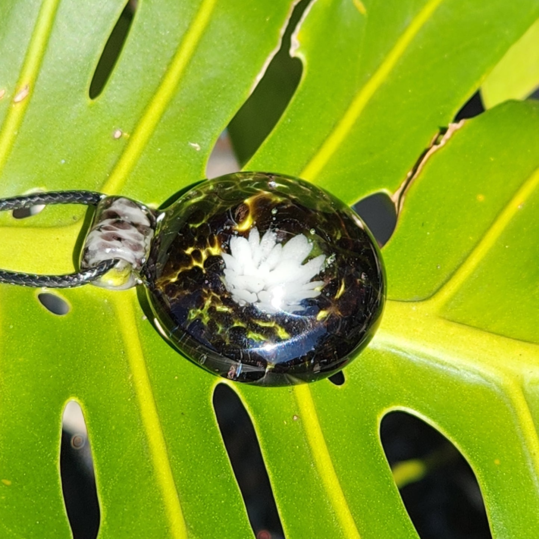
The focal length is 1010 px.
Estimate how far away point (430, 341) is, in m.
0.17
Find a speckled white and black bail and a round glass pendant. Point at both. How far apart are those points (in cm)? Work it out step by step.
Speckled white and black bail: pixel (119, 240), depth ≈ 14.7 cm
Round glass pendant: pixel (265, 278), depth ≈ 14.4 cm
Offset across the image ≈ 2.2 cm
Depth offset = 14.7 - 14.4 = 0.3 cm
Distance = √(offset across the image² + depth offset²) = √(2.2² + 0.3²) = 2.2 cm
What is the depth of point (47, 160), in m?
0.16
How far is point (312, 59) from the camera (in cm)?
16.9
